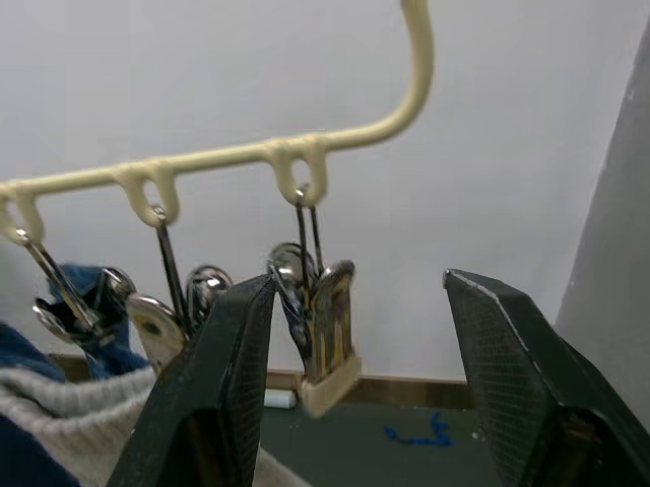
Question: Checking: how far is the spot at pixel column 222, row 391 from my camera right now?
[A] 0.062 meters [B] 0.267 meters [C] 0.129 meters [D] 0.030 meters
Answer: A

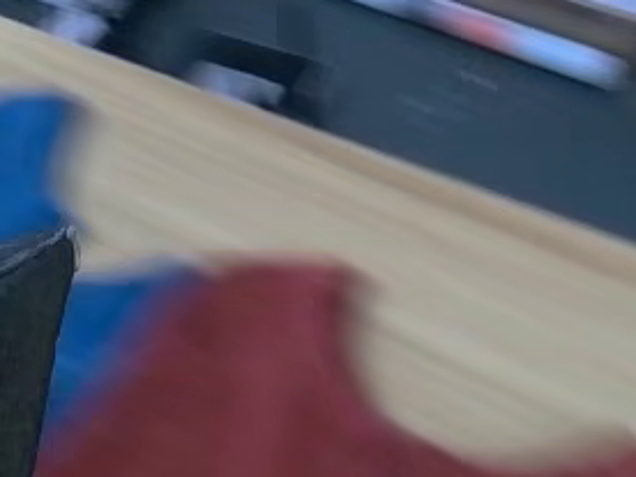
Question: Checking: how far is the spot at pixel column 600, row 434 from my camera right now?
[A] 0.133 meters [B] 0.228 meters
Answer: B

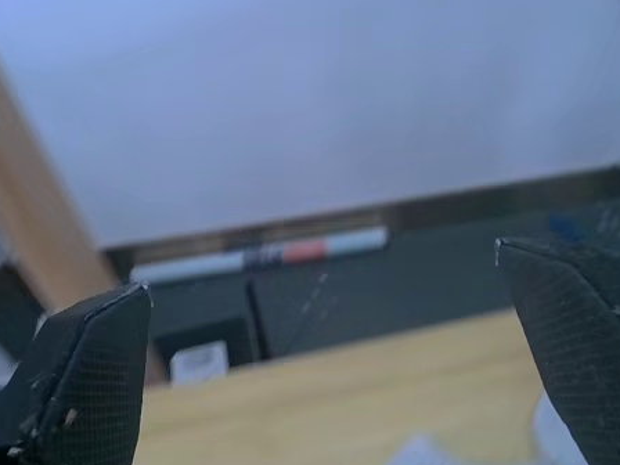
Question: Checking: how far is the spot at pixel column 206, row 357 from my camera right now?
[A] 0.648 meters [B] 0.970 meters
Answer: B

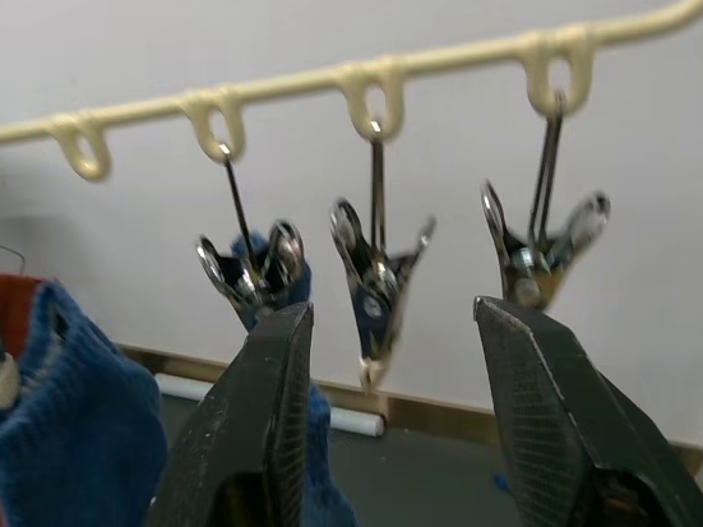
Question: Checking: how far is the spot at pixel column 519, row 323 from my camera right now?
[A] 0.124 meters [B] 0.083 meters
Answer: B

